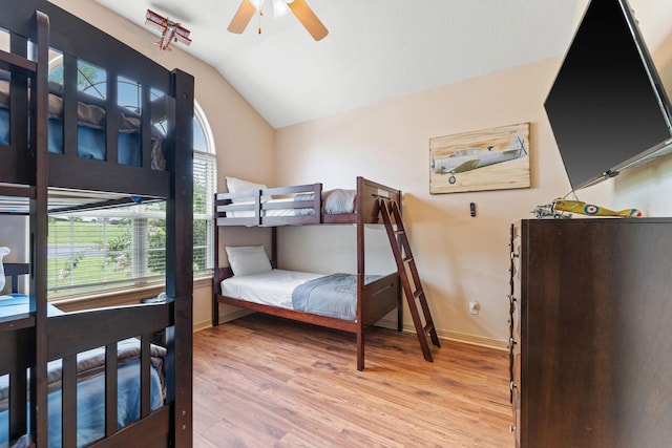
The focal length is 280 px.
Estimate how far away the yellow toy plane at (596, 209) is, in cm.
116.0
